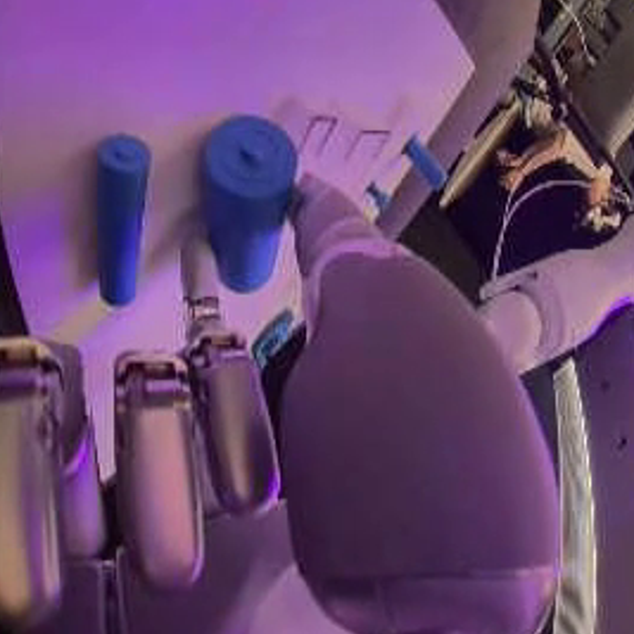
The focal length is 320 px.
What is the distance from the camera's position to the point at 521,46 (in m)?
0.40

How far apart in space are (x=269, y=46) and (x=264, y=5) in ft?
0.04

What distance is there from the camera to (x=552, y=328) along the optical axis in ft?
1.20

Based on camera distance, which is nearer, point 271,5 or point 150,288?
point 271,5

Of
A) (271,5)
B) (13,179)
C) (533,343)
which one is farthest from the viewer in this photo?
(533,343)

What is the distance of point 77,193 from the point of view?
0.07 m

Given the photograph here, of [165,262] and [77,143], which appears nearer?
[77,143]

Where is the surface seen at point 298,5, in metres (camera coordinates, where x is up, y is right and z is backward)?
(0.084, -0.004, -0.089)

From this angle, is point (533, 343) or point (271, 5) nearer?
point (271, 5)

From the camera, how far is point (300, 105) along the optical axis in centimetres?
12.9

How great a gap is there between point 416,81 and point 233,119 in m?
0.16

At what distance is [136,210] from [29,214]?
0.104 feet

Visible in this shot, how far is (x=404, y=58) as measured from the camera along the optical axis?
0.534 feet

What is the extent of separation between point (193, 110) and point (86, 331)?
8.7cm

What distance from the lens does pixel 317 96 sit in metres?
0.13

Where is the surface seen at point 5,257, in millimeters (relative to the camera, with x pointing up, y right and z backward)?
(14, -90, -64)

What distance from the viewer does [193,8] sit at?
0.211 feet

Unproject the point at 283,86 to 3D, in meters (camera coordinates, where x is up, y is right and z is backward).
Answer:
(0.072, -0.012, -0.112)

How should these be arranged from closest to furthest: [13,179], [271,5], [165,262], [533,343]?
1. [13,179]
2. [271,5]
3. [165,262]
4. [533,343]

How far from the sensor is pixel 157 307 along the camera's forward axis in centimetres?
14.9

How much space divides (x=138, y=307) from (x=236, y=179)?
0.08 m

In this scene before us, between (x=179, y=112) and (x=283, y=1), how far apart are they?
0.147ft

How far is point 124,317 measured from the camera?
131mm
